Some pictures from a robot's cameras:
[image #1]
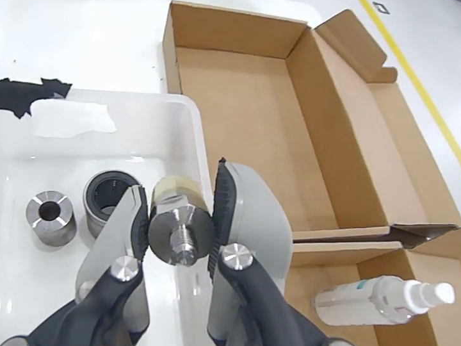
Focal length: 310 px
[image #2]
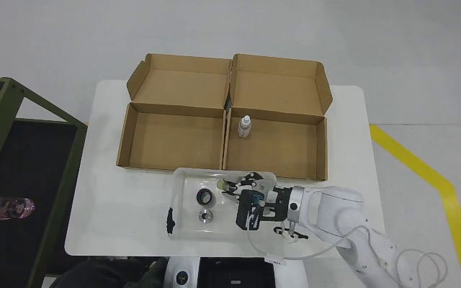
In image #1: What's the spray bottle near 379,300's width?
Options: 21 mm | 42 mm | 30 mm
42 mm
